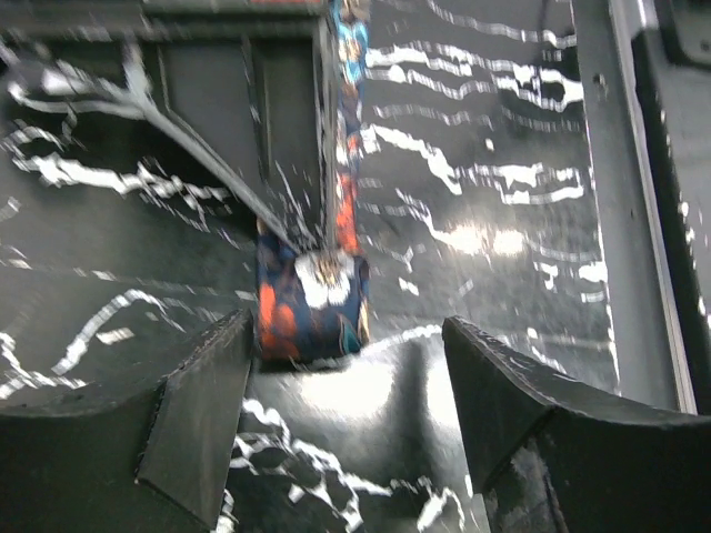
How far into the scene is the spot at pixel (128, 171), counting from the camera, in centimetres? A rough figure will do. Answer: About 18 centimetres from the camera.
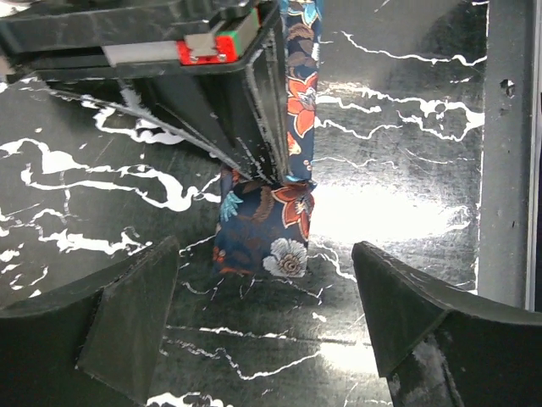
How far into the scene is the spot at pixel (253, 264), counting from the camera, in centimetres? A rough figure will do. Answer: About 19 centimetres from the camera.
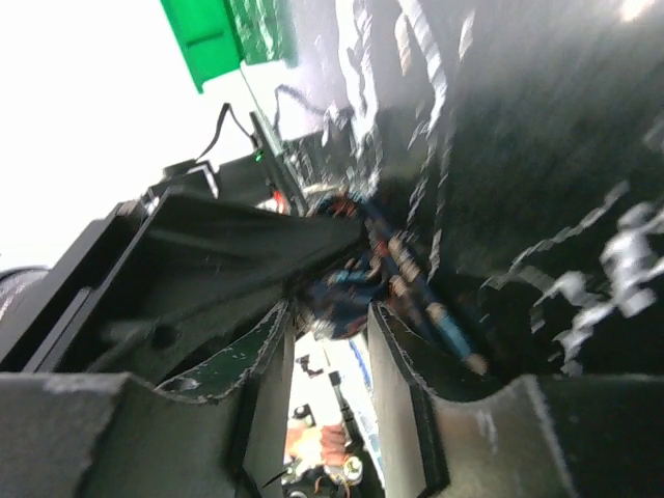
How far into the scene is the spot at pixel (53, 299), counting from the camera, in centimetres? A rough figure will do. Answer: About 13 centimetres from the camera.
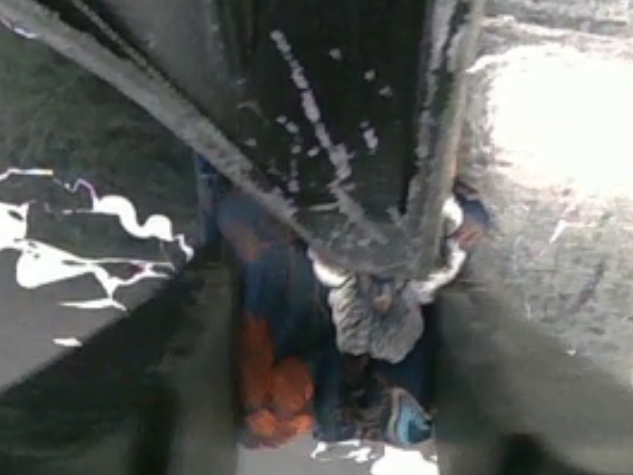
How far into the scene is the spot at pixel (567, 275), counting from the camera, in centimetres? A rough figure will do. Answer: About 16 centimetres from the camera.
